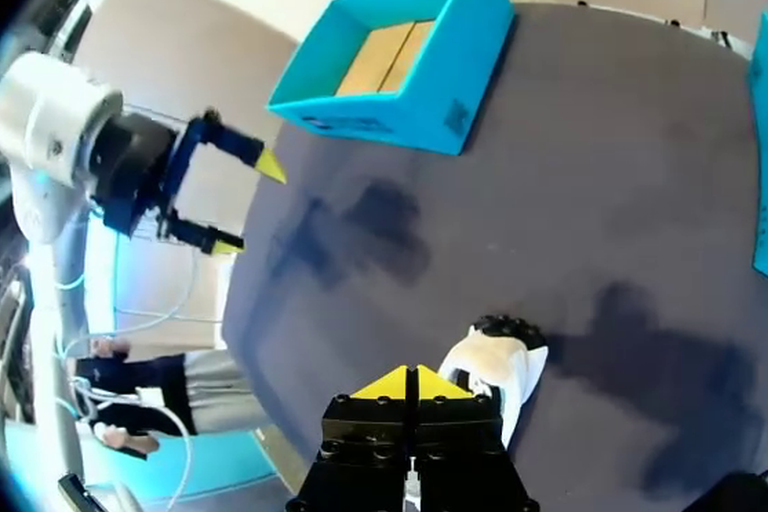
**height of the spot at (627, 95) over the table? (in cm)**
0.0

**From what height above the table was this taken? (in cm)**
32.3

